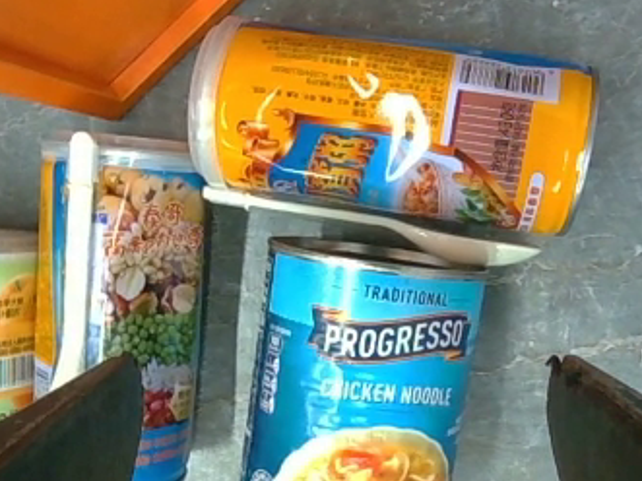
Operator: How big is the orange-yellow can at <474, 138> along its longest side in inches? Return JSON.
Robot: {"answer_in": 5.5}
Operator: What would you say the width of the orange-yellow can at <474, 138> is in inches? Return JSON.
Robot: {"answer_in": 2.3}
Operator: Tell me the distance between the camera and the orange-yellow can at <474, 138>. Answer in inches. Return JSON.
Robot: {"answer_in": 10.3}
